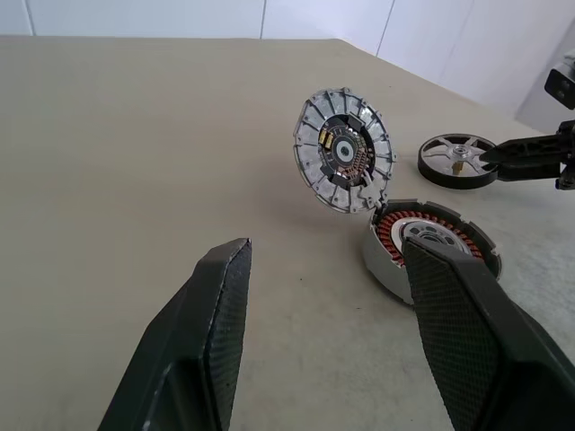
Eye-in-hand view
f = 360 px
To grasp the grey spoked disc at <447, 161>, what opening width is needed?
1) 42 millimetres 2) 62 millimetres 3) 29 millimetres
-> 2
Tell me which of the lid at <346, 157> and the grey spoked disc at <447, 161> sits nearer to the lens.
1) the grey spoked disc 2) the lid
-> 2
